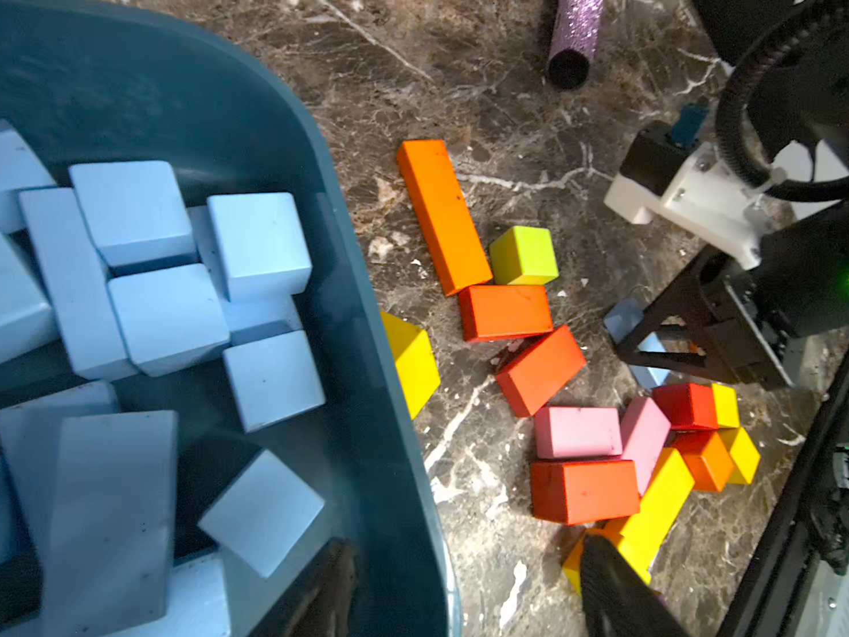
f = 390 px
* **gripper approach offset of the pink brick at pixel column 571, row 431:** 12.6 centimeters
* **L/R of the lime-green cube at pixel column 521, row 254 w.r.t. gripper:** right
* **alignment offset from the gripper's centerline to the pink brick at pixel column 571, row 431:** right: 6.9 centimeters, then down: 7.1 centimeters
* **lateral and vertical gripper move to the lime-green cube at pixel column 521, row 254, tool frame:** right: 3.7 centimeters, then up: 2.3 centimeters
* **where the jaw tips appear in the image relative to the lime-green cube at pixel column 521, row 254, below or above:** below
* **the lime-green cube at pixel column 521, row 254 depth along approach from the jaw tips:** 16.6 centimeters
